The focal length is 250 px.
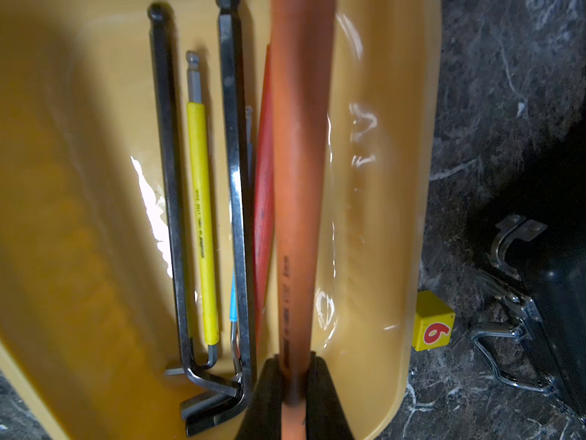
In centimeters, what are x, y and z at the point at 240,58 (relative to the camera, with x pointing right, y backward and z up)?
(-2.3, -10.8, 6.5)

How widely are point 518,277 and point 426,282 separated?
56 millimetres

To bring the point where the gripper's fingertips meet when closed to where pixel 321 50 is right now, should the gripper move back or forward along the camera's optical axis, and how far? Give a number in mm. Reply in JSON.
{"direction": "back", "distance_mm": 59}

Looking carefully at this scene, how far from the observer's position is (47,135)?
98 millimetres

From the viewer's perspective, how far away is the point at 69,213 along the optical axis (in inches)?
4.18

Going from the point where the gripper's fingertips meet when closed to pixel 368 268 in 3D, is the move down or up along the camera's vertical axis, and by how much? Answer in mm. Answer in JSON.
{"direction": "up", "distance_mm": 26}

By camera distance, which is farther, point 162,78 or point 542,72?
point 542,72

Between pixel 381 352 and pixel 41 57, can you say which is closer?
pixel 41 57

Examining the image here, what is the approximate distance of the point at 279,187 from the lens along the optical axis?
4.5cm

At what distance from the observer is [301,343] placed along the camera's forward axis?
0.064 m

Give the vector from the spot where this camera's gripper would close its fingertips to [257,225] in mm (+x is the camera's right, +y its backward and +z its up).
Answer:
(-19, -37, 49)

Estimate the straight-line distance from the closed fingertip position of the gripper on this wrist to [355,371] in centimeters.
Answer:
9.2

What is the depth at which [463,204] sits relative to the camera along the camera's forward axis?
0.591 ft

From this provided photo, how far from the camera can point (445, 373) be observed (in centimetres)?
24.2

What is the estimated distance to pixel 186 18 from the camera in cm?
10.6

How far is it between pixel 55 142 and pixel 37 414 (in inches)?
3.91

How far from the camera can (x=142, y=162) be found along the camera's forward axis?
0.126 meters

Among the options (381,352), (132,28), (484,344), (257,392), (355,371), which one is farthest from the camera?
(484,344)

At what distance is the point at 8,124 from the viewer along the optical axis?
8.5 cm

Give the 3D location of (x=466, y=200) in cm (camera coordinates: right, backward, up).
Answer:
(12.6, -18.0, 1.3)

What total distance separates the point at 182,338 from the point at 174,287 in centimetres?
3.5

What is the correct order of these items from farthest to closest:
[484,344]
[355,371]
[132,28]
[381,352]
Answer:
[484,344]
[355,371]
[381,352]
[132,28]

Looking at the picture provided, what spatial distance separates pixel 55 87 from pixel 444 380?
34.9 cm

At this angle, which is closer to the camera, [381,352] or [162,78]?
[162,78]

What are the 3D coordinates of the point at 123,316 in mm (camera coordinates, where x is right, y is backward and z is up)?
(-96, -138, -51)

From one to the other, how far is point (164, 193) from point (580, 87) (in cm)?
27.2

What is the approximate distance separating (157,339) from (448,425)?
321 mm
